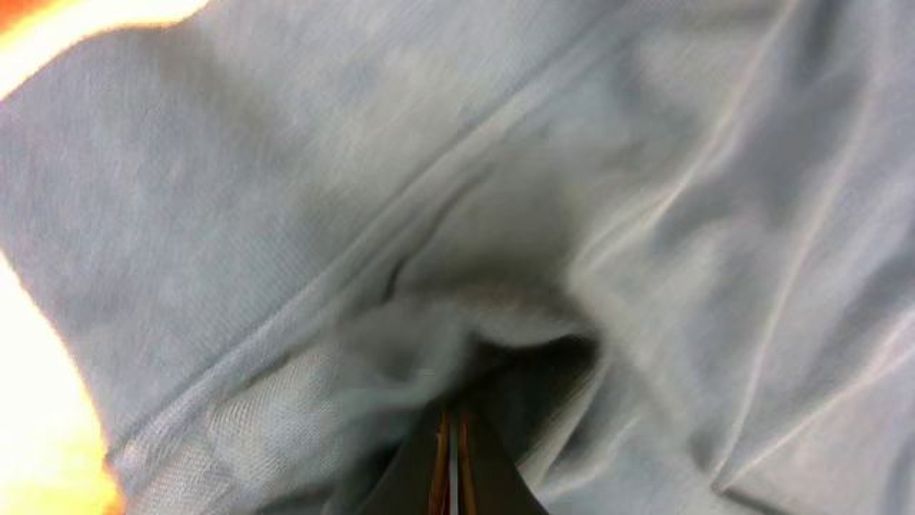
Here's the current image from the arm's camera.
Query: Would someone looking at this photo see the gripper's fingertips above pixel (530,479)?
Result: Yes.
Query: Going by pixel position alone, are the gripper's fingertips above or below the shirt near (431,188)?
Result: Below.
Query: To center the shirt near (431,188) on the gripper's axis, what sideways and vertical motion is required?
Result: Left by 7 mm and up by 32 mm.
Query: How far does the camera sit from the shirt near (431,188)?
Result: 132 mm.
